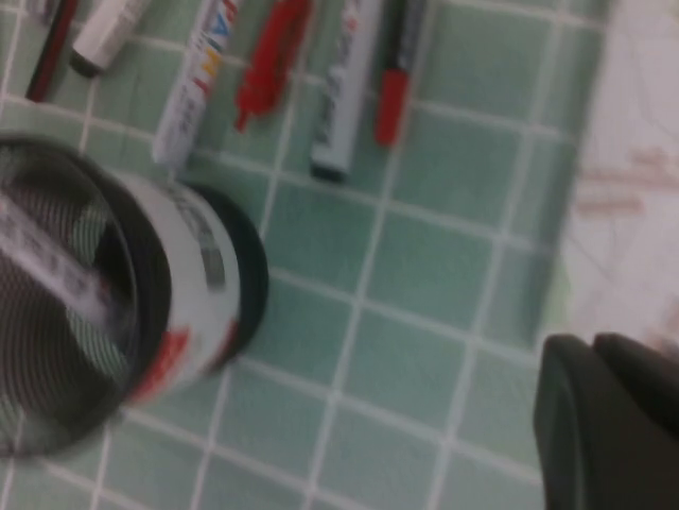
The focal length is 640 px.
d(point (226,231), point (226,353)) (mm): 50
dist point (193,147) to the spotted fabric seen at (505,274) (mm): can't see any spotted fabric
depth at point (121,427) (mm): 304
